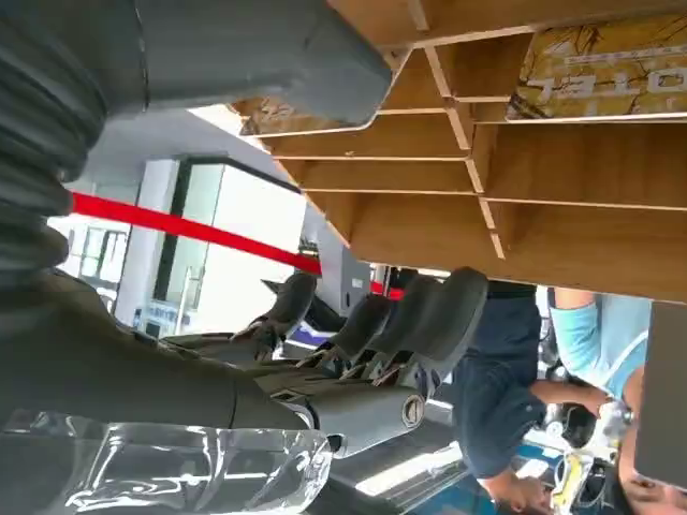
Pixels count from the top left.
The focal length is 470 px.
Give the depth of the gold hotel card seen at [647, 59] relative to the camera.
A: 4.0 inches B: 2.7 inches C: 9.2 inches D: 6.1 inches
A
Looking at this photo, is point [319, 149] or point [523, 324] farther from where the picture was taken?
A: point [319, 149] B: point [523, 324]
B
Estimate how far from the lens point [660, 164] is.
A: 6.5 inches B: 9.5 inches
A
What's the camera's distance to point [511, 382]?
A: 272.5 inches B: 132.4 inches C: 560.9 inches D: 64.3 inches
D
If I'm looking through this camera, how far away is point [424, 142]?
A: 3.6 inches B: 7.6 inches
B
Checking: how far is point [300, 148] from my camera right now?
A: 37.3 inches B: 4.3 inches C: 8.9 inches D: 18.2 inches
C
